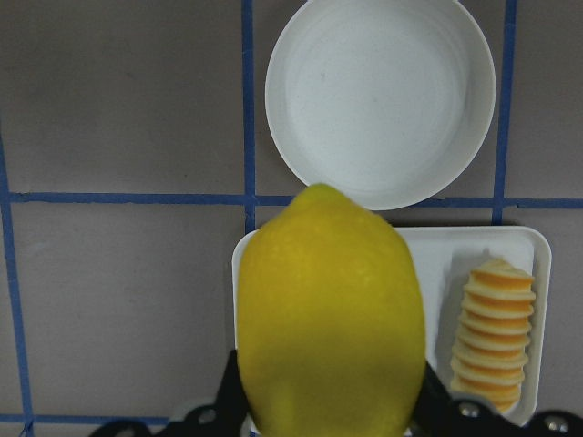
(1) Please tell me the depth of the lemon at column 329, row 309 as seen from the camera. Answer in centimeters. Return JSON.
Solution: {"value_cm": 11.9}
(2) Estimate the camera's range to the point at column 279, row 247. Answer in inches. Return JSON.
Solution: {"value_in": 5.0}
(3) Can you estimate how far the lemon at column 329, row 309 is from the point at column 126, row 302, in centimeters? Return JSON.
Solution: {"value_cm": 36.1}
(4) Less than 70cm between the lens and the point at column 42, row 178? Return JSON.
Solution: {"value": true}
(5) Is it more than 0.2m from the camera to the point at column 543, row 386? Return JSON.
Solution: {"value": true}
